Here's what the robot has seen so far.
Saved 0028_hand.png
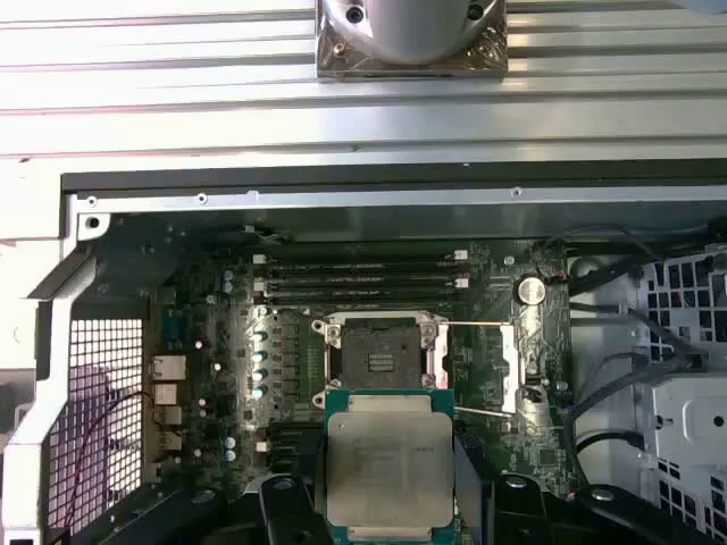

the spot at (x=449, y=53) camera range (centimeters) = 36.1
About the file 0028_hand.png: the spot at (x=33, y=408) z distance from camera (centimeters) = 20.4
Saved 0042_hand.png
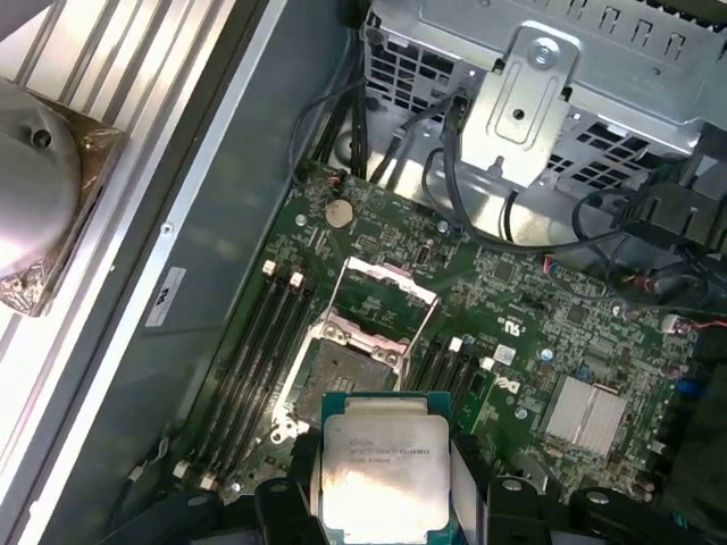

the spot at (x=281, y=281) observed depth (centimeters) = 30.7
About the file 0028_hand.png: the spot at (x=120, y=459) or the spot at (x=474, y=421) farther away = spot at (x=474, y=421)
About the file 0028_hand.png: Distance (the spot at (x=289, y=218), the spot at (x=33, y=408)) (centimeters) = 16.5
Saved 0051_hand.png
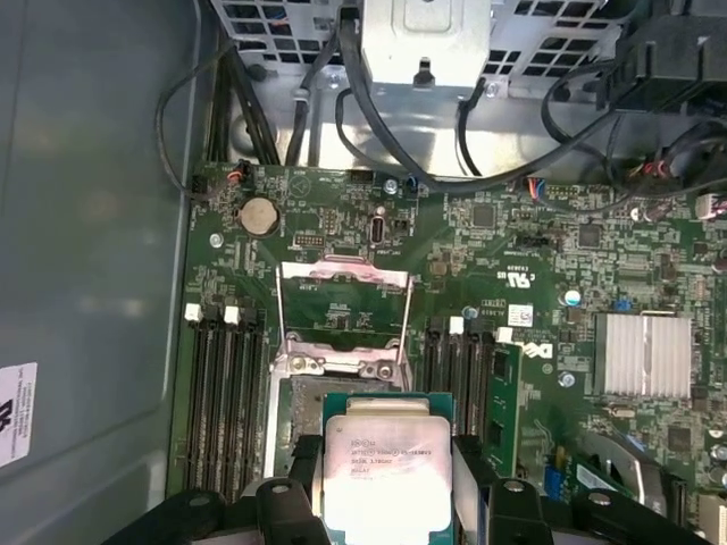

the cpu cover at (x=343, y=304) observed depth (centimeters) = 24.5
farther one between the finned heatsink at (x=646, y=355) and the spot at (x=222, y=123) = spot at (x=222, y=123)
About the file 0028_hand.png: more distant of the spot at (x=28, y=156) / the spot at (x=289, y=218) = spot at (x=28, y=156)
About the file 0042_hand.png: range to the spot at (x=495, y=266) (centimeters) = 31.7
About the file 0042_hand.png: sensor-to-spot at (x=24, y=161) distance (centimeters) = 29.6
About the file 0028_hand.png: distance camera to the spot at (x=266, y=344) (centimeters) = 34.0
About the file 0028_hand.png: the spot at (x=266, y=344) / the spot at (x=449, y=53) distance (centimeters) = 27.2
